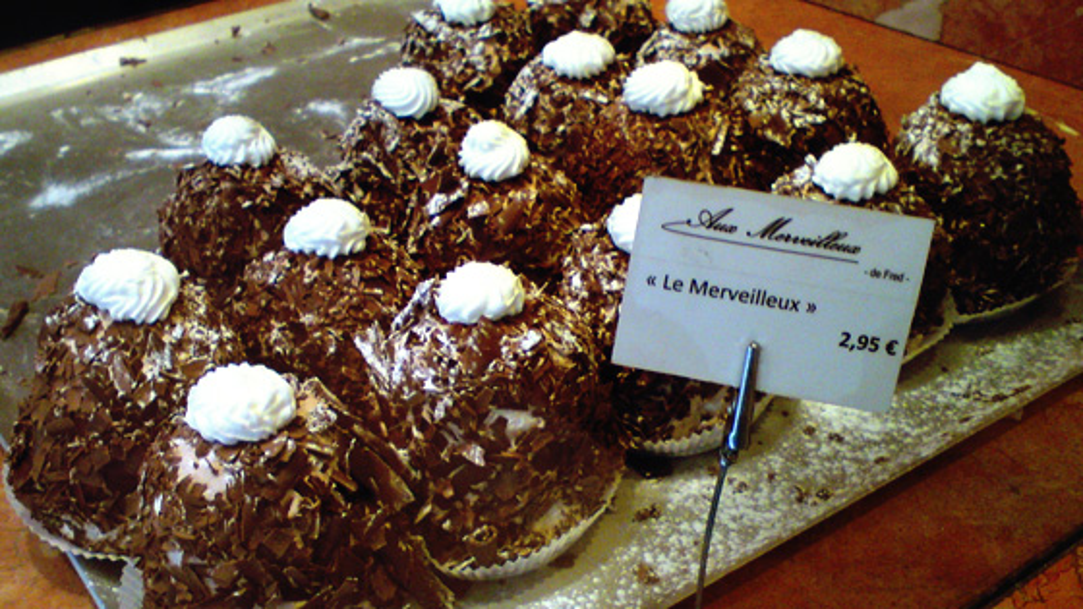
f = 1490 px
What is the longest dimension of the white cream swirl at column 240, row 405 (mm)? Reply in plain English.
The estimate for the length of the white cream swirl at column 240, row 405 is 30 mm.
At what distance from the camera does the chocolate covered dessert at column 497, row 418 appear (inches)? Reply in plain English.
The camera sees the chocolate covered dessert at column 497, row 418 at a depth of 16.9 in.
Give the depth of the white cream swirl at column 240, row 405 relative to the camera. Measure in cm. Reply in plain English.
From the lens, the white cream swirl at column 240, row 405 is about 39.5 cm away.
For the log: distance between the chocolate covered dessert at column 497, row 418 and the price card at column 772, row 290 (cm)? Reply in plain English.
The actual distance between the chocolate covered dessert at column 497, row 418 and the price card at column 772, row 290 is close to 9.8 cm.
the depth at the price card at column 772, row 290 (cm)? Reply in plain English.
From the viewpoint of this photo, the price card at column 772, row 290 is 37.1 cm away.
